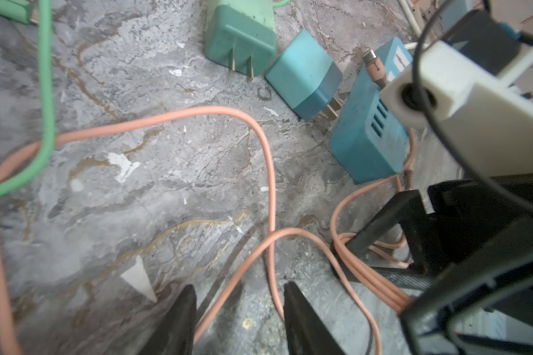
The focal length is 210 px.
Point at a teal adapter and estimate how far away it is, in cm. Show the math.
Pixel: (304, 75)
Edges: (283, 52), (331, 105)
Span in the image = sqrt((331 - 283)**2 + (105 - 52)**2) = 72 px
Physical span ~ 4.7 cm
Distance = focal length * physical span / span in the image = 210 * 4.7 / 72 = 13.7 cm
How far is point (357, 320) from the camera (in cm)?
14.3
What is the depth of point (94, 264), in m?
0.08
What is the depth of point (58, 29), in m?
0.10
